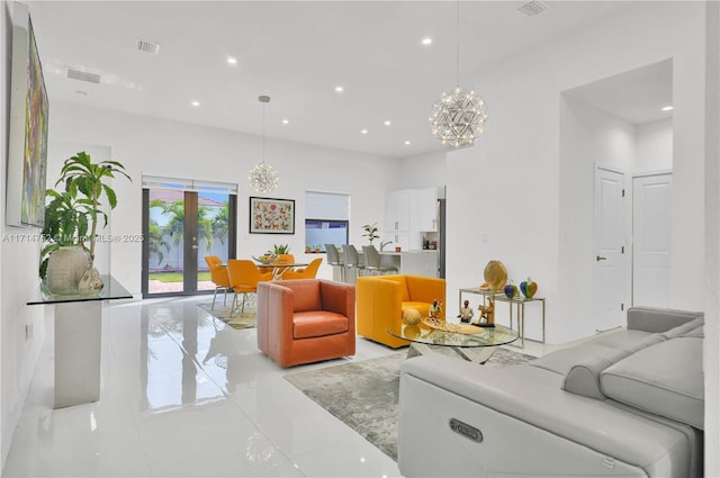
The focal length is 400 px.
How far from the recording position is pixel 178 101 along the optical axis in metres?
6.54

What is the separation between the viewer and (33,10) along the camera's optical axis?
3.18 metres

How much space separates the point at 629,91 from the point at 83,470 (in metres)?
5.63

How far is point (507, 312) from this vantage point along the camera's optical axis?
16.1ft

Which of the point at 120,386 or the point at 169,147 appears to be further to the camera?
the point at 169,147

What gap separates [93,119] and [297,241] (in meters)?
4.38

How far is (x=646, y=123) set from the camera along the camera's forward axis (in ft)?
17.6

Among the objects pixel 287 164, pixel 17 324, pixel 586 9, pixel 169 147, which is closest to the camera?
pixel 17 324

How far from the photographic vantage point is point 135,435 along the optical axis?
2.30 metres

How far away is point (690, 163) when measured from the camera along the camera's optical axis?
135 inches

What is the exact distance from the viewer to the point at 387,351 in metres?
4.02

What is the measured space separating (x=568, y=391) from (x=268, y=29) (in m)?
4.41

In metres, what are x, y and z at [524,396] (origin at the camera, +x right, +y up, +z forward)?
(0.54, -0.52, 1.31)

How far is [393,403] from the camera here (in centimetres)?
274

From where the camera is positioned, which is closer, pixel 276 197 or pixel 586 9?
pixel 586 9

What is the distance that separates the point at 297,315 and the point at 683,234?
138 inches

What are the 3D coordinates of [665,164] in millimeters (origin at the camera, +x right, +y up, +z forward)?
(3951, 960, 5168)

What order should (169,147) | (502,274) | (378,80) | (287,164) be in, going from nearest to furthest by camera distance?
1. (502,274)
2. (378,80)
3. (169,147)
4. (287,164)

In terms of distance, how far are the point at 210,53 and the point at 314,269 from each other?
11.0ft

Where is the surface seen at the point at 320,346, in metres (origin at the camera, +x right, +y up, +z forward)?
(-0.36, -0.97, 3.57)

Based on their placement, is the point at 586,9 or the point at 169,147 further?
the point at 169,147

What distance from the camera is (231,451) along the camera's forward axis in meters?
2.14

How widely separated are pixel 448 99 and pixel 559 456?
10.2 feet
